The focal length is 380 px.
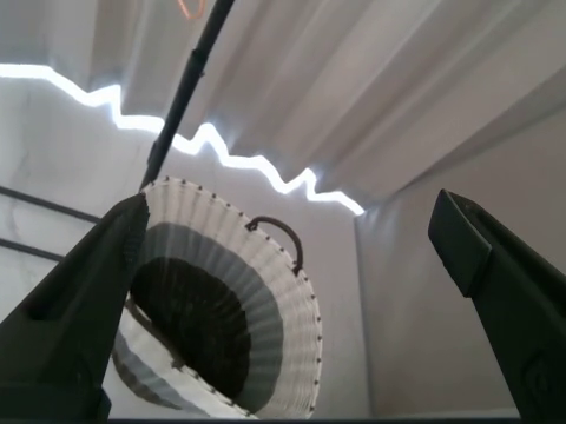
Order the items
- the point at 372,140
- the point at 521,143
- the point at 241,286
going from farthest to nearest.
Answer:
the point at 372,140
the point at 521,143
the point at 241,286

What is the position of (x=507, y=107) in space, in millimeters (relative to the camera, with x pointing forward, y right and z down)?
(1269, 727, -338)

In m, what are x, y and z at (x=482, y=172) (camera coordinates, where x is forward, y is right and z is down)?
(1.285, 0.654, -0.130)

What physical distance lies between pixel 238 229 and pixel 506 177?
0.883 m

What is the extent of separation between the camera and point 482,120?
1.326 m

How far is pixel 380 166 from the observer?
5.277 feet

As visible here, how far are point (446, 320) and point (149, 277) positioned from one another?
35.33 inches

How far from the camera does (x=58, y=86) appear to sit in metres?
1.208

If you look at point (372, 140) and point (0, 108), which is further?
point (372, 140)

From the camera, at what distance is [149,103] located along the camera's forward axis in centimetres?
135.6

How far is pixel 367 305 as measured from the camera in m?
1.491

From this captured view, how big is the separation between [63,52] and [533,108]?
5.064 ft

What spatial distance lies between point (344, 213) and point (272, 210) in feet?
1.206

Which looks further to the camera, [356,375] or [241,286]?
[356,375]

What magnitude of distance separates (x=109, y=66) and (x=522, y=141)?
1.384 metres

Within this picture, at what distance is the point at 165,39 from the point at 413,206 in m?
1.057

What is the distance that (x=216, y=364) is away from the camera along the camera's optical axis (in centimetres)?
94.4

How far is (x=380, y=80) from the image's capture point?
130.0 cm

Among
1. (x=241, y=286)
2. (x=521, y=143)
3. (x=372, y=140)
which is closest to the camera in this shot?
(x=241, y=286)

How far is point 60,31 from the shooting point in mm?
1196

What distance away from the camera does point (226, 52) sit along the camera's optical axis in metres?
1.226

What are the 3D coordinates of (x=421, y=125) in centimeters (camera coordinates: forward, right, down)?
(143.1, 50.7, -31.9)

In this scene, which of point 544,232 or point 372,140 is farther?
point 372,140
